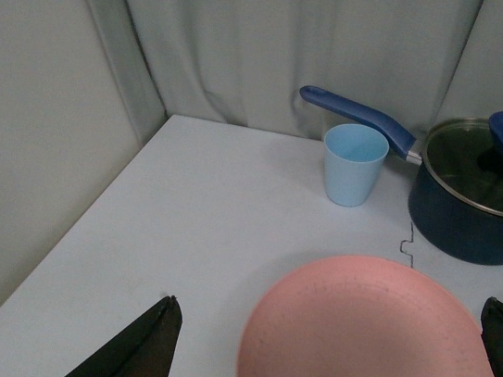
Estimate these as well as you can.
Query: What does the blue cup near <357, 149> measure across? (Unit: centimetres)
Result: Around 7 centimetres
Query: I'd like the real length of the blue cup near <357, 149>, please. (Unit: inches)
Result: Around 4 inches
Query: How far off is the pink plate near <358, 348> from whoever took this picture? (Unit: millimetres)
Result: Around 352 millimetres
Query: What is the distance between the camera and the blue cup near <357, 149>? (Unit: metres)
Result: Around 0.47 metres
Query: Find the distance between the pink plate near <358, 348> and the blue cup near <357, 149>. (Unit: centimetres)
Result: Around 25 centimetres
